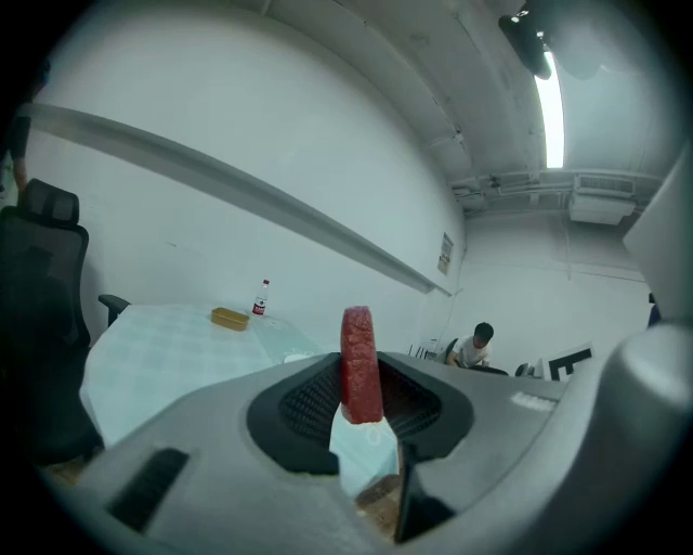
> What's the grasp width for the meat seen at (361, 357)?
22 mm
> Next, the distance between the meat seen at (361, 357) and the small bottle seen at (262, 299).
889 mm
> Who's closer to the camera, the meat seen at (361, 357) or the small bottle seen at (262, 299)?
The meat
